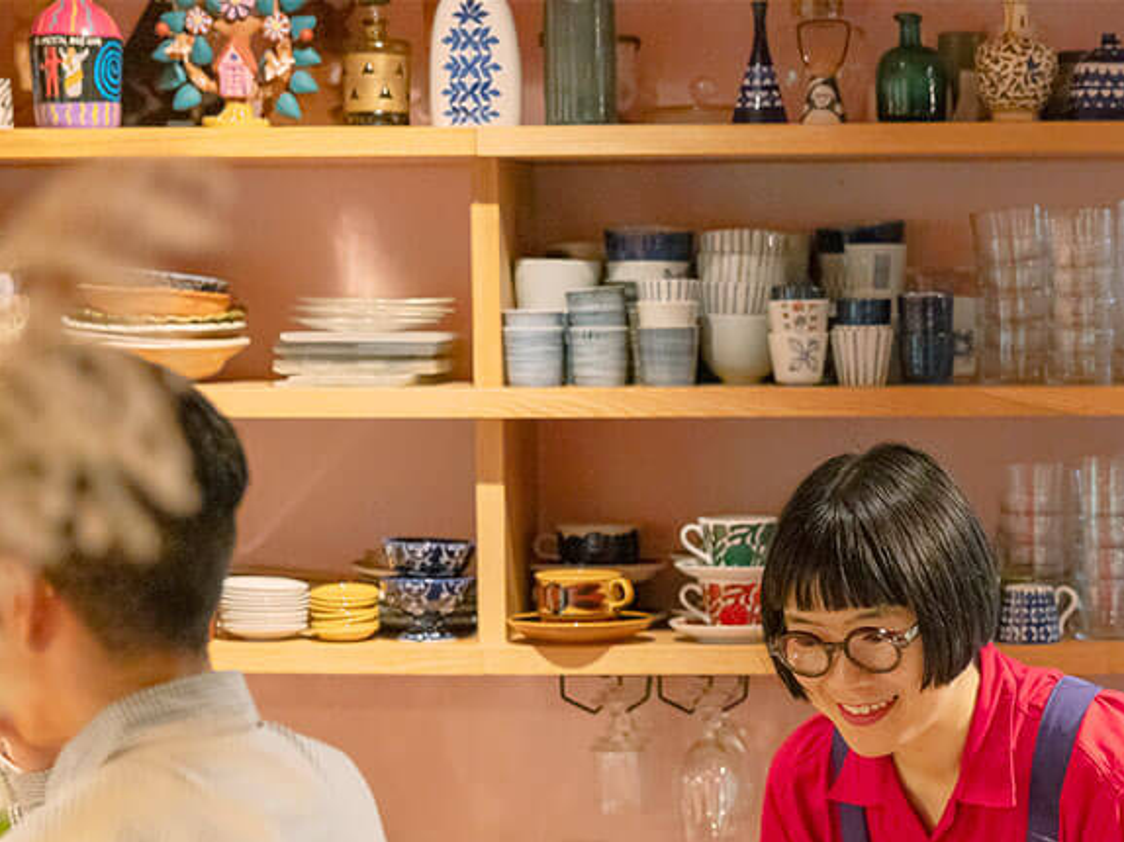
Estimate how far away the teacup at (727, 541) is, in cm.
273.8
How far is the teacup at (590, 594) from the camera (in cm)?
274.2
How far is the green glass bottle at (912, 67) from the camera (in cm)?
267.4
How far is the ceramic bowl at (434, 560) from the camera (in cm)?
278.7
